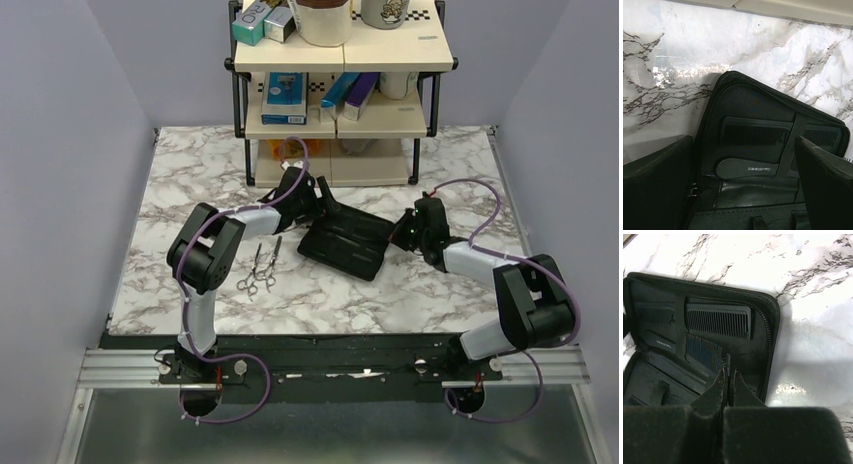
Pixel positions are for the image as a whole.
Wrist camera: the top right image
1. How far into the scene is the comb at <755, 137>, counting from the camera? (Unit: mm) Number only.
179
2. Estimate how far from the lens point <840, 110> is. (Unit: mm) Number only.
281
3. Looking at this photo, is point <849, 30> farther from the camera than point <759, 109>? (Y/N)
Y.
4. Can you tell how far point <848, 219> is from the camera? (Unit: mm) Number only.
66
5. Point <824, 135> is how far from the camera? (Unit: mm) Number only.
240
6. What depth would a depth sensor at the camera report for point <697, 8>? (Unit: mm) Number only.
145
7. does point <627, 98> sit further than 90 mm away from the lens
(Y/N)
Y.
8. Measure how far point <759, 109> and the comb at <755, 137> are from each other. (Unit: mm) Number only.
27
